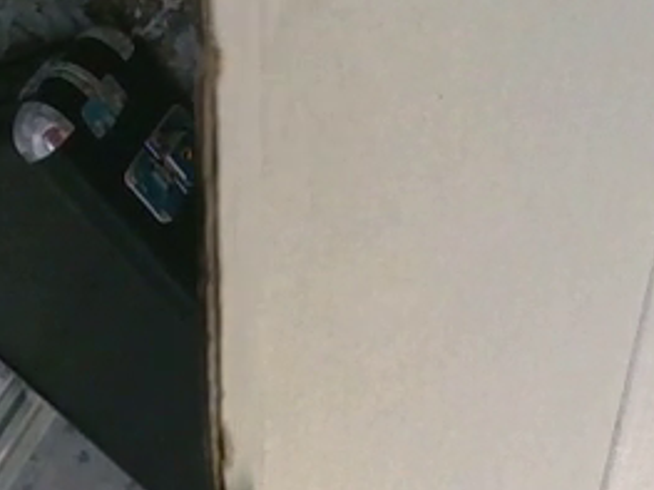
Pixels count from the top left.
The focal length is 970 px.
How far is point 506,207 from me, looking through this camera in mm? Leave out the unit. 151
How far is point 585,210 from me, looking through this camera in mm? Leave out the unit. 167
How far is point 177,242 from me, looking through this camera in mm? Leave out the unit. 370
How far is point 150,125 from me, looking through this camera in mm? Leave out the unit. 360
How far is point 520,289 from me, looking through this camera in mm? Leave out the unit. 162
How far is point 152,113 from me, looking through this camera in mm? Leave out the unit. 362
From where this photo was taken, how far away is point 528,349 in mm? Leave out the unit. 171
